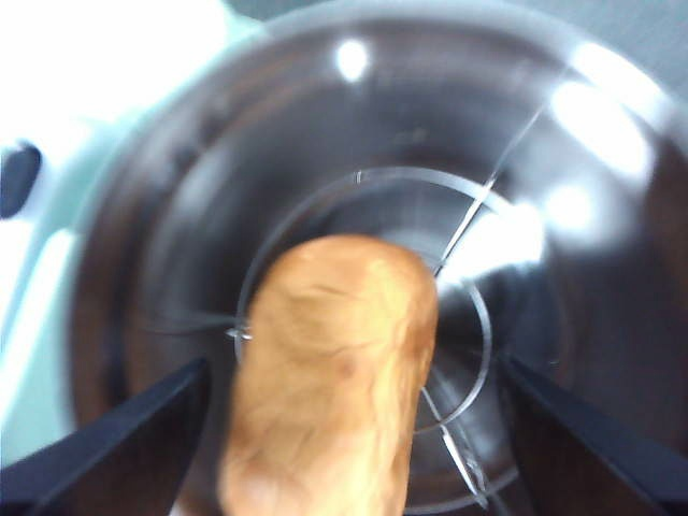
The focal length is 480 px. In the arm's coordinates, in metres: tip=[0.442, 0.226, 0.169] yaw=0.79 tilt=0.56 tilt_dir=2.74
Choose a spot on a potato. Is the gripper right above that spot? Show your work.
Potato: pixel (334, 376)
Where the gripper would land: (356, 372)
Gap right in the image ~ -0.004 m
Gap up in the image ~ -0.001 m
Image right, in the arm's axes = (cos(yaw), sin(yaw)) = (cos(0.79), sin(0.79)) = (0.704, 0.710)
Image up, in the arm's axes = (-sin(yaw), cos(yaw)) = (-0.710, 0.704)
Move = gap right * image right + gap up * image up = -0.004 * (0.704, 0.710) + (-0.001) * (-0.710, 0.704) = (-0.002, -0.004) m
New position = tip + move = (0.442, 0.226) + (-0.002, -0.004) = (0.440, 0.222) m
Length of the move = sqrt((-0.002)**2 + (-0.004)**2) = 0.004 m
Lined up (within 0.02 m)? 0.004 < 0.02, so yes
